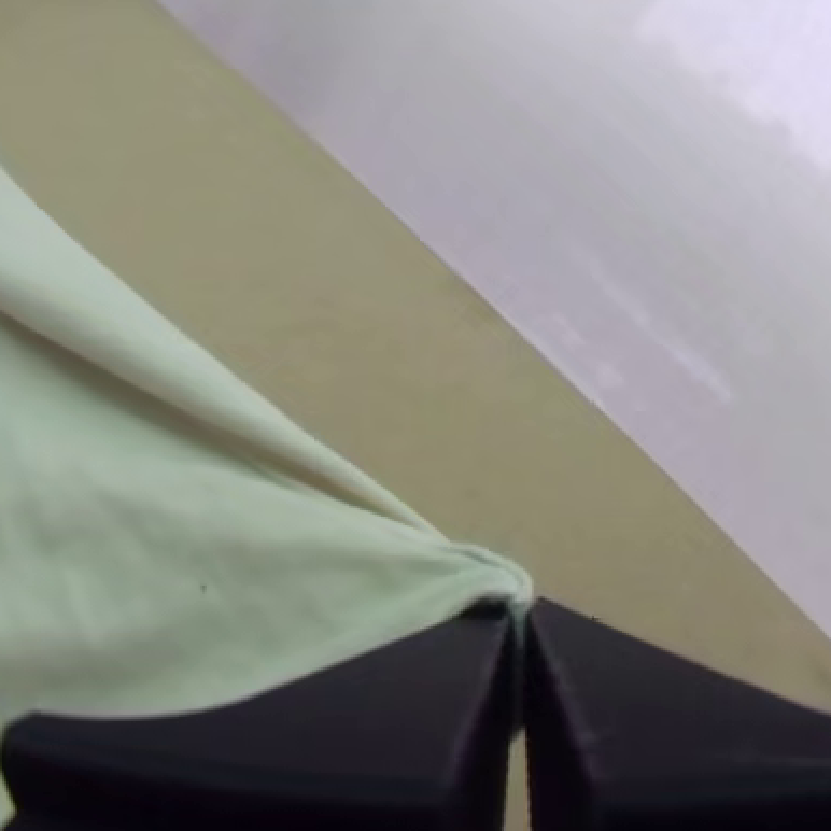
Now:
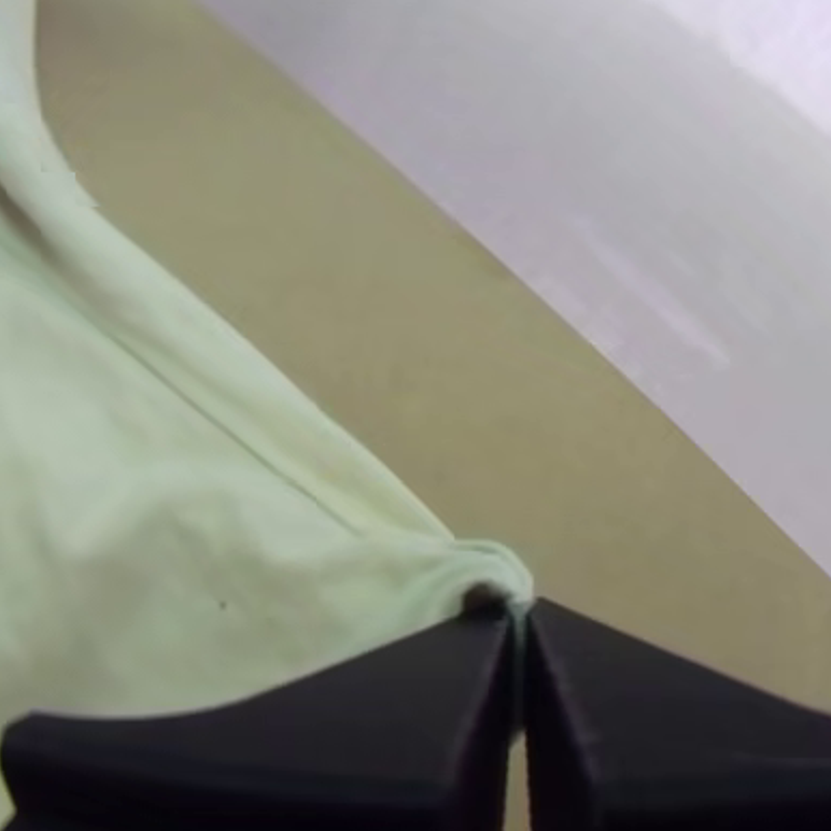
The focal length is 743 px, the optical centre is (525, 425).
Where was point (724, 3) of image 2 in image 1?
[716, 46]
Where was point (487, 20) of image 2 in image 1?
[488, 63]
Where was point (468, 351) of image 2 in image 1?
[461, 391]
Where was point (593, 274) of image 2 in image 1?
[589, 314]
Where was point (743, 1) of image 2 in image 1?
[735, 43]
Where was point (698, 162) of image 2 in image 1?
[691, 204]
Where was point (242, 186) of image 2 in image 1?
[246, 229]
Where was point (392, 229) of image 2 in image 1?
[392, 271]
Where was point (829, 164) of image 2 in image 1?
[819, 204]
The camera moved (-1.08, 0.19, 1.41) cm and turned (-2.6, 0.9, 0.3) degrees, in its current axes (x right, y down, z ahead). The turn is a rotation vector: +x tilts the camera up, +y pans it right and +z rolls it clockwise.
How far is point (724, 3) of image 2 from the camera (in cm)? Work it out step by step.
Match in image 1: (716, 46)
Lens distortion: too large to triangulate
Estimated depth ~ 43.5 cm
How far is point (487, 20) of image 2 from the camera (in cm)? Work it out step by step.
Match in image 1: (488, 63)
Lens distortion: too large to triangulate
Estimated depth ~ 51.9 cm
